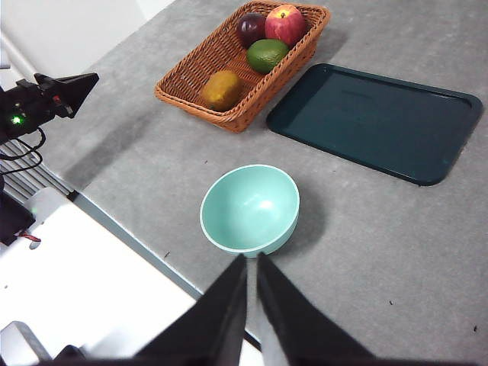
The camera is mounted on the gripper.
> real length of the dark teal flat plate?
That's around 26.9 cm.
